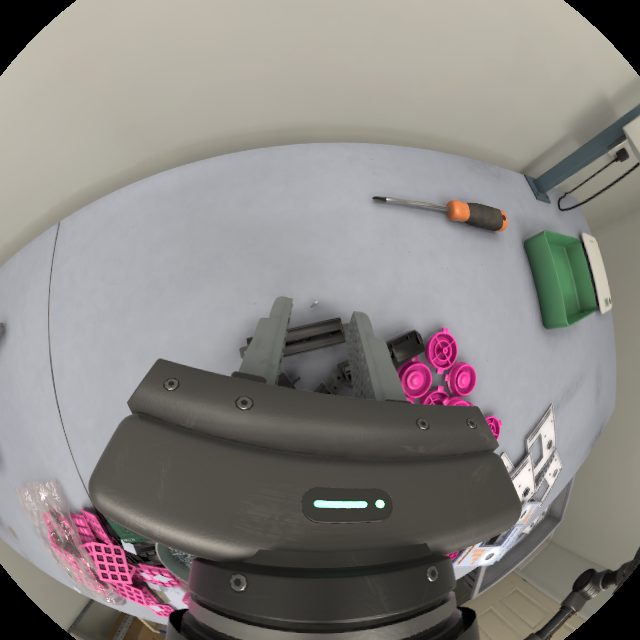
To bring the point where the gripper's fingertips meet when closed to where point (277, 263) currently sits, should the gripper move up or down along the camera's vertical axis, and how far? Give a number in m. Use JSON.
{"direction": "up", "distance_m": 0.052}

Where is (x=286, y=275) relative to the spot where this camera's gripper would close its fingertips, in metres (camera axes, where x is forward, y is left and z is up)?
(0.068, 0.031, 0.040)

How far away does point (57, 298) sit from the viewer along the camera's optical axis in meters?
0.17

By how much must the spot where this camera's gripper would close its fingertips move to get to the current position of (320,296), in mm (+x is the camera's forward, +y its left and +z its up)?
(70, 0, 20)

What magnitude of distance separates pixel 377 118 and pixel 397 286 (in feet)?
0.79

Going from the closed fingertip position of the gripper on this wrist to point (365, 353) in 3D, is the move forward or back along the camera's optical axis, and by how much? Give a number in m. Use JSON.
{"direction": "back", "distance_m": 0.041}

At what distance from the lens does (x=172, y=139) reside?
19.8 centimetres

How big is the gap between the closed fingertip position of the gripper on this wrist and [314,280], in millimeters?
79

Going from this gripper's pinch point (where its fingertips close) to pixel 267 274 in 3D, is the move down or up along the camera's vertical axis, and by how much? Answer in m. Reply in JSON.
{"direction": "up", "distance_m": 0.041}

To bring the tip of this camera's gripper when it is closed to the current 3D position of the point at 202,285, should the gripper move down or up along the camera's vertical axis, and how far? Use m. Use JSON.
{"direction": "up", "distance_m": 0.031}

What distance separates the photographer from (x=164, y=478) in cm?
3.3

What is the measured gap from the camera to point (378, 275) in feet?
0.77

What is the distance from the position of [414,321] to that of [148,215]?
12.33 inches

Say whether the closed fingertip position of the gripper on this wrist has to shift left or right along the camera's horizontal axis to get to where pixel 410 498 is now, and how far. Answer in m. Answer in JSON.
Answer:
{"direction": "right", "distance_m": 0.020}

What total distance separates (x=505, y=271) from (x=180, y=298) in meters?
0.40

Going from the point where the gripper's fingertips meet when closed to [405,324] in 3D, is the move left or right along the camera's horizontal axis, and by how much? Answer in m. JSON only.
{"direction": "right", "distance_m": 0.085}

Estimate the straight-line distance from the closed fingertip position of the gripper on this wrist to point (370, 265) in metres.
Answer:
0.11

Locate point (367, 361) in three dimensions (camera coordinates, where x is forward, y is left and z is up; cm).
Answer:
(10.7, -2.1, -1.9)

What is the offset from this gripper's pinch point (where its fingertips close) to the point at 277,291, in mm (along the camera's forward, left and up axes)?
(64, 39, 25)

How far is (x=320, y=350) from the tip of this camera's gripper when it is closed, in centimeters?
6.9
